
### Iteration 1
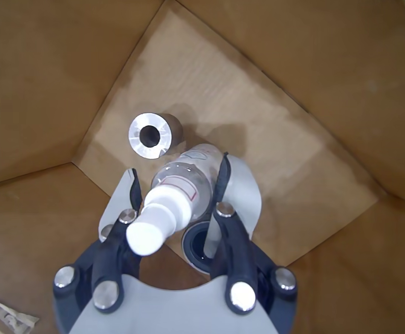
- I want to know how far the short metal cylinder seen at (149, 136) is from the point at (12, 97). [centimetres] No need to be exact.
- 10 cm

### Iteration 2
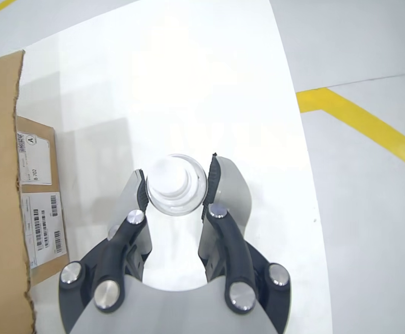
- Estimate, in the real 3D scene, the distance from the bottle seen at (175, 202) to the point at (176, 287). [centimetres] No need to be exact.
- 21 cm
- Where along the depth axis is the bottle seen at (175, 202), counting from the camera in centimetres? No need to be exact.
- 10 cm
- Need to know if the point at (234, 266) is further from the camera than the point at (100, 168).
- no
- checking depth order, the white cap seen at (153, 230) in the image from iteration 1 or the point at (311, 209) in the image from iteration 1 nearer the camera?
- the white cap seen at (153, 230) in the image from iteration 1

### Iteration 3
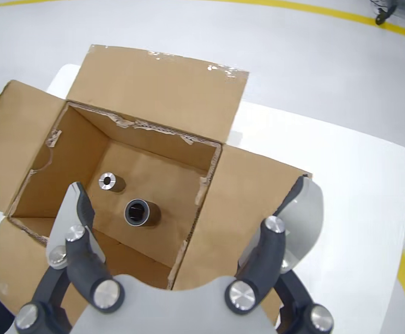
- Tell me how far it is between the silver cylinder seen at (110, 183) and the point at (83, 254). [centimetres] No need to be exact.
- 33 cm

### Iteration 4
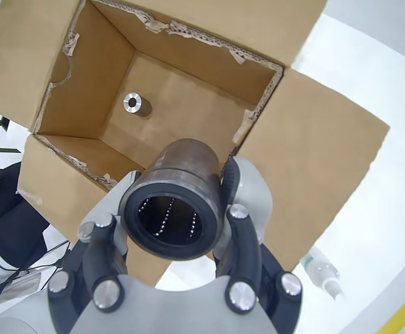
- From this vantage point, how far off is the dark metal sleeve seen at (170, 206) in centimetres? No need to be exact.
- 11 cm

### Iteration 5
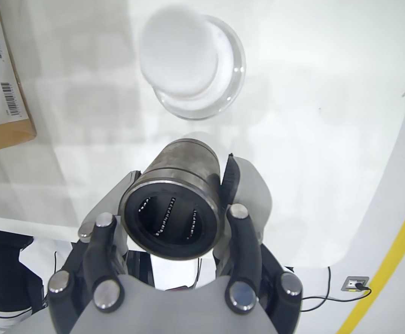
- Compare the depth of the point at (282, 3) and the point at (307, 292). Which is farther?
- the point at (307, 292)
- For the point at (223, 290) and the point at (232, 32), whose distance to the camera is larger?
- the point at (232, 32)
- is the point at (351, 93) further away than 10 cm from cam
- yes
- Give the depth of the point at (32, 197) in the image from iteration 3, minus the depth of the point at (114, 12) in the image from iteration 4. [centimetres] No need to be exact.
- 5 cm
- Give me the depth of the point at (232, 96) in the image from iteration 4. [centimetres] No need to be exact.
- 35 cm

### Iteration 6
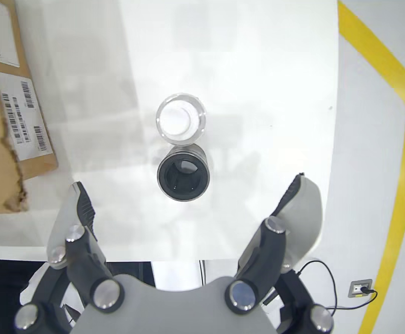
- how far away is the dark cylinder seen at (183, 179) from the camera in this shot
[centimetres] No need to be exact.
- 22 cm
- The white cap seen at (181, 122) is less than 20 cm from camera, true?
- yes
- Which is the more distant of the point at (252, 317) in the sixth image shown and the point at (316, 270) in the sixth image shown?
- the point at (316, 270) in the sixth image shown
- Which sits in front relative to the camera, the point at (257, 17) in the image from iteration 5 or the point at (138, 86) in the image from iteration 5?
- the point at (257, 17) in the image from iteration 5
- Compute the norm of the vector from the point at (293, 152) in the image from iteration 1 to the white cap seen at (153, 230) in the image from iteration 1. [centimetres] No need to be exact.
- 16 cm
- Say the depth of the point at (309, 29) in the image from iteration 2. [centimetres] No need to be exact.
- 92 cm
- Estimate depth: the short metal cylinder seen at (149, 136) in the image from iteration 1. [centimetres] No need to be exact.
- 15 cm
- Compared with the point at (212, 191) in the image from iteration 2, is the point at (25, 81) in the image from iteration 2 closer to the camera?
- no
